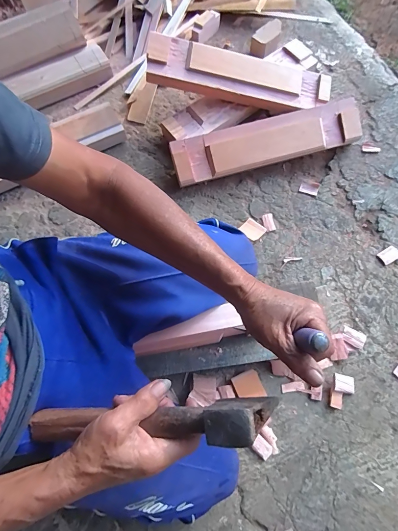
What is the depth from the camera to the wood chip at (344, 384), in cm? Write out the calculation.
Edge pixels: (335, 373), (353, 394)
True size across the view ≈ 5.9 cm
Size in the image = √((353 − 335)² + (394 − 373)²) = 28 px
Focal length ≈ 310 px
Depth = focal length × true size ÷ size in the image = 310 × 5.9 ÷ 28 = 65.3 cm
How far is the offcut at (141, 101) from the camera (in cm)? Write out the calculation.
Edge pixels: (148, 82), (135, 123)
True size across the view ≈ 12.9 cm
Size in the image = √((148 − 135)² + (123 − 82)²) = 43 px
Depth = focal length × true size ÷ size in the image = 310 × 12.9 ÷ 43 = 93.0 cm
